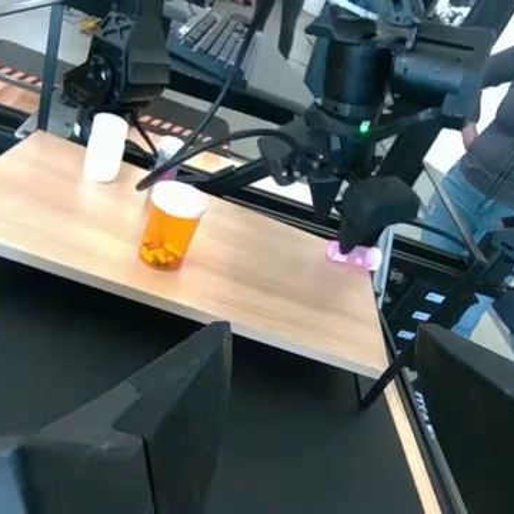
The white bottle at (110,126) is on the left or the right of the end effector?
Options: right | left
left
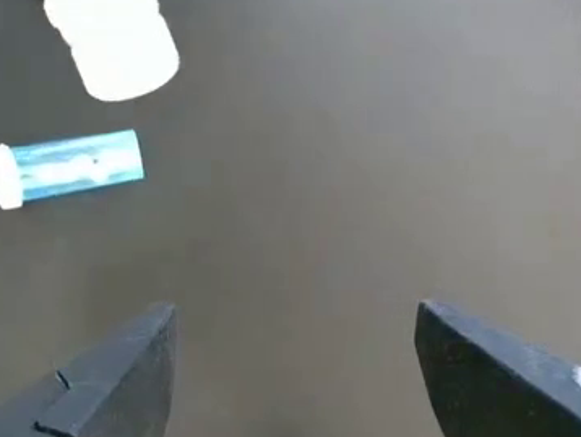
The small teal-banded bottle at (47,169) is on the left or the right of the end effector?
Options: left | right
left
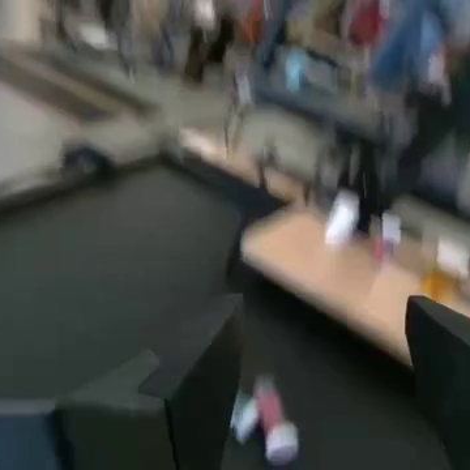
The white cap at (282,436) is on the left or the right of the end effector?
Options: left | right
left
